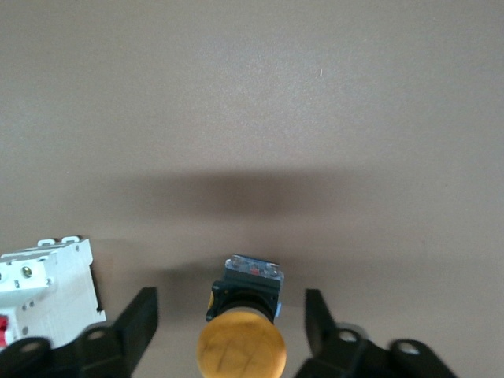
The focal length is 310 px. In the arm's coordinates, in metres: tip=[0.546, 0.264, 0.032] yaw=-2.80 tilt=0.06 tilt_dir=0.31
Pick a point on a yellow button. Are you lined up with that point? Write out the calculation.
Yellow button: pixel (239, 346)
Going straight down, the gripper lands at: (233, 301)
Error right in the image: about 0.007 m
Error up in the image: about -0.001 m
Image right, in the arm's axes = (cos(yaw), sin(yaw)) = (cos(-2.80), sin(-2.80)) = (-0.942, -0.335)
Image up, in the arm's axes = (-sin(yaw), cos(yaw)) = (0.335, -0.942)
Move = error right * image right + error up * image up = 0.007 * (-0.942, -0.335) + (-0.001) * (0.335, -0.942) = (-0.007, -0.001) m
New position = tip + move = (0.546, 0.264) + (-0.007, -0.001) = (0.539, 0.263) m
Distance to move = sqrt((-0.007)^2 + (-0.001)^2) = 0.007 m
Lined up (within 0.02 m)? 0.007 < 0.02, so yes
